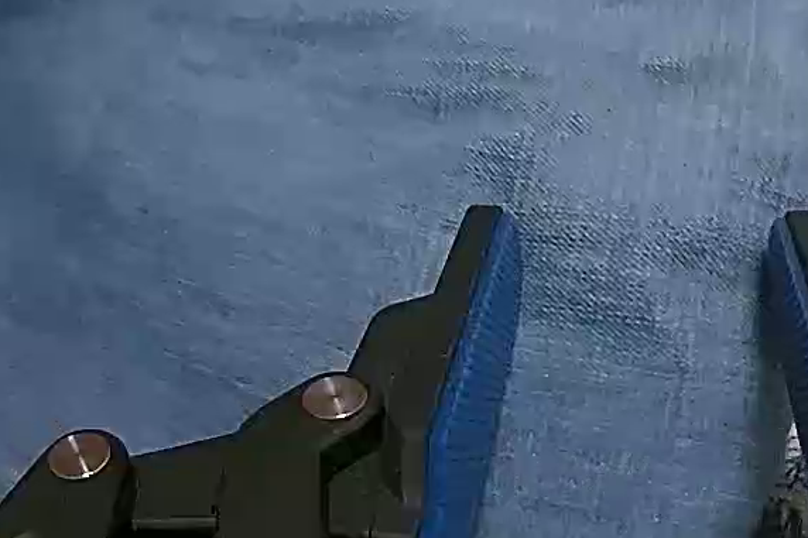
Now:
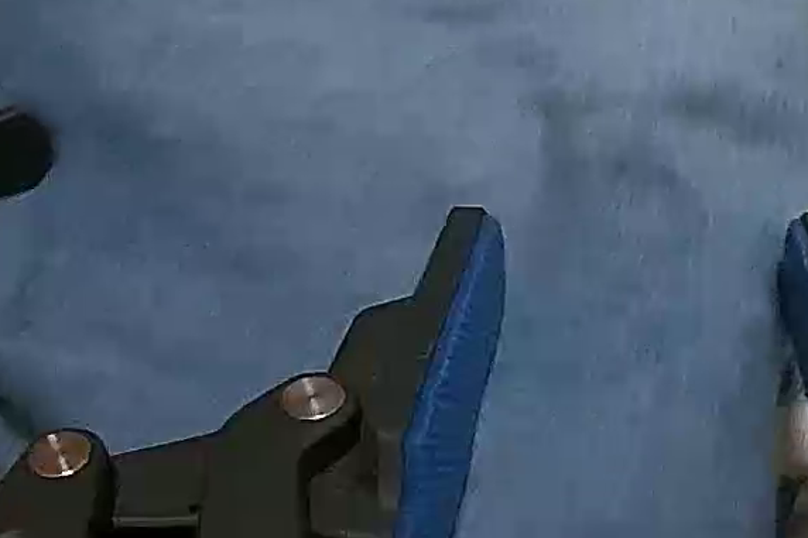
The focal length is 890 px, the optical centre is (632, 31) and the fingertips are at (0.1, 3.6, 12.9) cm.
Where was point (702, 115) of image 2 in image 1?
[690, 265]
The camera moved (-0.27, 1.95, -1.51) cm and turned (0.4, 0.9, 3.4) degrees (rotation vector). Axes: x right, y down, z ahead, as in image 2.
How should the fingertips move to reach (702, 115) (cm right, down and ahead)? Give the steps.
In image 1: (690, 265)
Lens distortion: small
Corrected for the turn = (690, 265) rotated by (-0.4, -0.9, -3.4) degrees = (690, 268)
Disparity in y = 268 - 115 = 153 px
Pixels from centre = 268 - 31 = 237 px
Depth = (focal length * move down - pixels from centre * move ahead) / disparity = (890 * 1.95 - 237 * (-1.51)) / 153 = (1735.5 - (-357.87)) / 153 = 2093.37 / 153 = 13.7 cm
Right of the camera = (x - centre x) * depth / focal length = (702 - 632) * 13.7 / 890 = 1.1 cm
Down from the camera = (y - centre y) * depth / focal length = (115 - 31) * 13.7 / 890 = 1.3 cm
From the fingertips = (right, down, depth) - fingertips = (1.1, 1.3, 13.7) - (0.1, 3.6, 12.9) = (1.0, -2.3, 0.8) cm
Between the fingers? no
